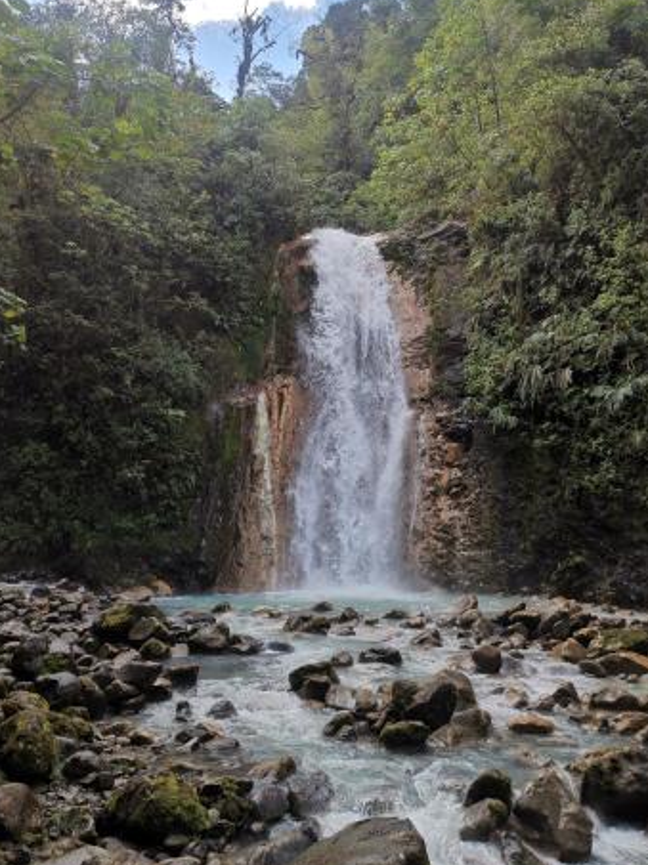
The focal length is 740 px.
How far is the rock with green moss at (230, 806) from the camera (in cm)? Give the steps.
Endpoints: (227, 777), (227, 836)
Real size ≈ 30.8 cm
Size in the image = 836 - 777 = 59 px
Distance = focal length × real size / size in the image = 740 × 30.8 / 59 = 386.3 cm
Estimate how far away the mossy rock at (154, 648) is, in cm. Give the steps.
Endpoints: (139, 649), (170, 649)
Real size ≈ 30.4 cm
Size in the image = 170 - 139 = 31 px
Distance = focal length × real size / size in the image = 740 × 30.4 / 31 = 725.7 cm
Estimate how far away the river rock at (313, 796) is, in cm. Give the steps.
Endpoints: (310, 770), (310, 815)
Real size ≈ 26.0 cm
Size in the image = 815 - 770 = 45 px
Distance = focal length × real size / size in the image = 740 × 26.0 / 45 = 427.6 cm
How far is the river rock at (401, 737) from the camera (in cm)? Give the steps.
Endpoints: (379, 735), (429, 735)
Real size ≈ 34.2 cm
Size in the image = 429 - 379 = 50 px
Distance = focal length × real size / size in the image = 740 × 34.2 / 50 = 506.2 cm
